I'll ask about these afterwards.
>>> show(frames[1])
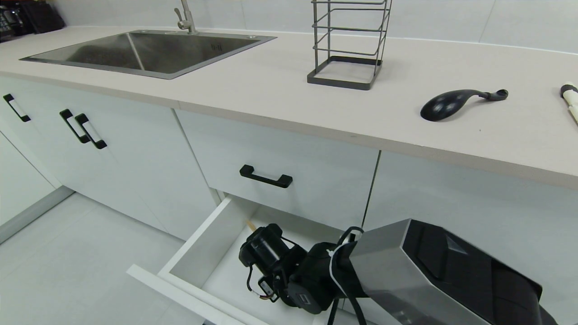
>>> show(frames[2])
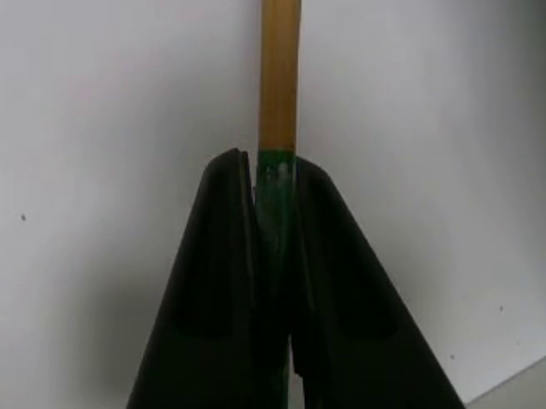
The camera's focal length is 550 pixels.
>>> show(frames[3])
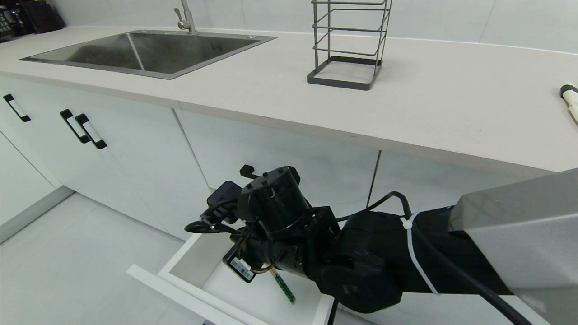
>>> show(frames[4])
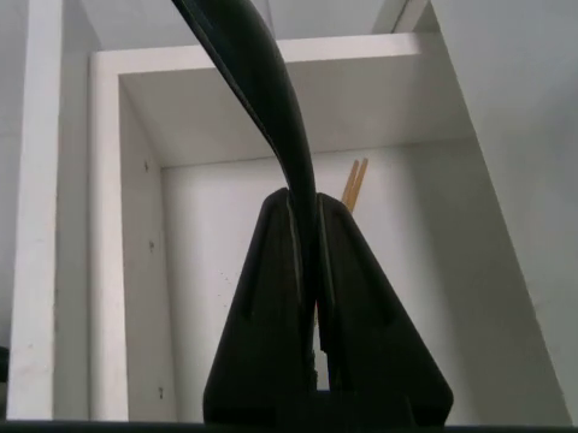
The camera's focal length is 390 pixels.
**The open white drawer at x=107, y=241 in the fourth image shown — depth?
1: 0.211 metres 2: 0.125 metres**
1: 0.211 metres

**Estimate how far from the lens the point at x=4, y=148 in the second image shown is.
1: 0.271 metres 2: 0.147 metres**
2: 0.147 metres

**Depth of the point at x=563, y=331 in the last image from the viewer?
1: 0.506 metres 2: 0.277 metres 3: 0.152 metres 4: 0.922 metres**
3: 0.152 metres

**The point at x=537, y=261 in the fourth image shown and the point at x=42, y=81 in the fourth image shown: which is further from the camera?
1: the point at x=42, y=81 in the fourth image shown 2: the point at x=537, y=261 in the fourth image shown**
1: the point at x=42, y=81 in the fourth image shown

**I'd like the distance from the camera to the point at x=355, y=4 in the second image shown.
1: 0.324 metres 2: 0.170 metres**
2: 0.170 metres

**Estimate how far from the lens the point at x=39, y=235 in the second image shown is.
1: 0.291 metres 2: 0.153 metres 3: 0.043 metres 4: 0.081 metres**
2: 0.153 metres

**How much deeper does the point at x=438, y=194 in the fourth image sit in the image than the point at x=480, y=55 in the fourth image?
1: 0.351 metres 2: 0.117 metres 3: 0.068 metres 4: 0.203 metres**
4: 0.203 metres

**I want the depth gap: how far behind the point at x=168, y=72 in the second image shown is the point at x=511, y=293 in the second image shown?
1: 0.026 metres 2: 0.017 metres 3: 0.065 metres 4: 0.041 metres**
4: 0.041 metres

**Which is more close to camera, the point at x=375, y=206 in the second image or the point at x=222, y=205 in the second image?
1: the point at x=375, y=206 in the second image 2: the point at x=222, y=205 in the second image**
2: the point at x=222, y=205 in the second image

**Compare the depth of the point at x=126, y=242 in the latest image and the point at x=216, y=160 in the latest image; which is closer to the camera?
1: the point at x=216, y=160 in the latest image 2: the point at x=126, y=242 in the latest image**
2: the point at x=126, y=242 in the latest image

